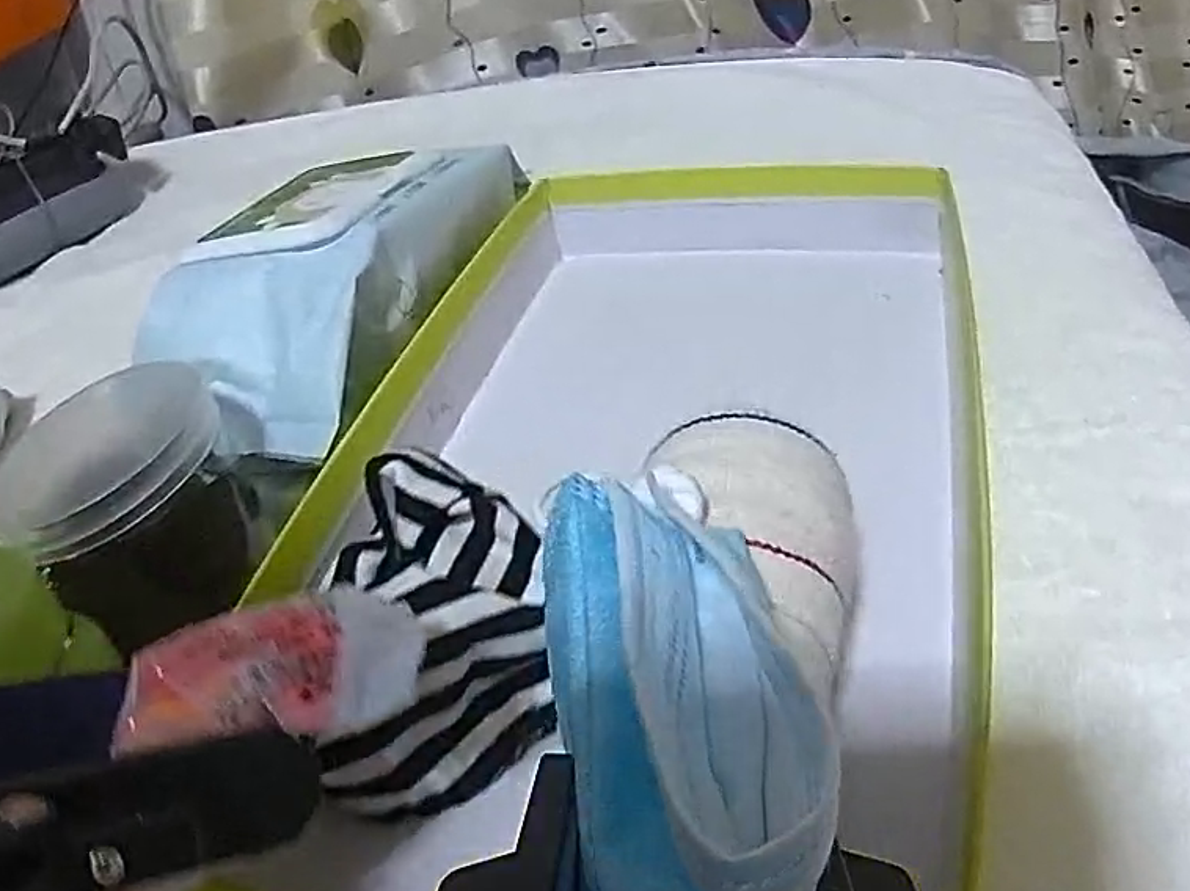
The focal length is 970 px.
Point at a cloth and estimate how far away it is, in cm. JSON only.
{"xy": [448, 548], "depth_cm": 18.8}
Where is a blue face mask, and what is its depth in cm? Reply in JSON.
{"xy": [700, 747], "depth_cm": 9.3}
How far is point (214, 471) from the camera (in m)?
0.221
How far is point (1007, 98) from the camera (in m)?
0.455
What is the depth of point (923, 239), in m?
0.324
